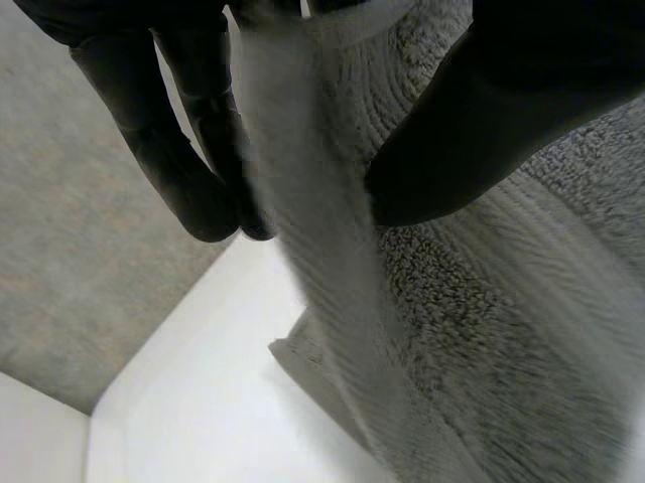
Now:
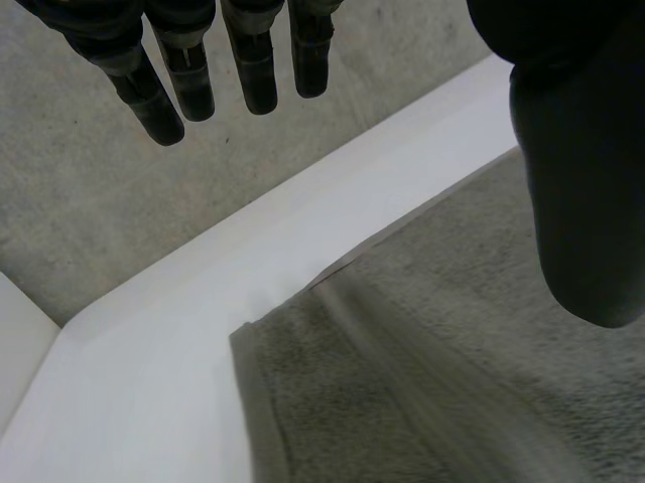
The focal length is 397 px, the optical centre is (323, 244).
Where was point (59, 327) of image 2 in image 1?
[88, 414]
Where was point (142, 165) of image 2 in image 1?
[122, 241]
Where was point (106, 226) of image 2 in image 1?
[105, 307]
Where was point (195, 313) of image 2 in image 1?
[220, 351]
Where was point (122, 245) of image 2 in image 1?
[124, 319]
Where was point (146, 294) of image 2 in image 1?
[164, 354]
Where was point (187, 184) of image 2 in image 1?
[168, 245]
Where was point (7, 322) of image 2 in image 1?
[42, 423]
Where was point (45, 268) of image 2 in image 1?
[58, 364]
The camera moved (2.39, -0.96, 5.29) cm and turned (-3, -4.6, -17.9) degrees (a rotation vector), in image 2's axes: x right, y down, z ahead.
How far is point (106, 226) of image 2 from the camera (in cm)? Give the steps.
In image 1: (105, 307)
Lens distortion: small
Corrected for the turn = (105, 307) rotated by (3, 4.6, 17.9) degrees = (140, 222)
Shift in x = 140 - 106 = 34 px
Pixels from centre = 140 - 323 = -183 px
Depth = (focal length * move right - pixels from centre * move ahead) / shift = (397 * 2.39 - (-183) * 5.29) / 34 = (948.83 - (-968.07)) / 34 = 1916.9 / 34 = 56.4 cm
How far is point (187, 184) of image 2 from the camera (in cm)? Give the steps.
In image 1: (168, 245)
Lens distortion: small
Corrected for the turn = (168, 245) rotated by (3, 4.6, 17.9) degrees = (213, 183)
Shift in x = 213 - 187 = 26 px
Pixels from centre = 213 - 323 = -110 px
Depth = (focal length * move right - pixels from centre * move ahead) / shift = (397 * 2.39 - (-110) * 5.29) / 26 = (948.83 - (-581.9)) / 26 = 1530.73 / 26 = 58.9 cm
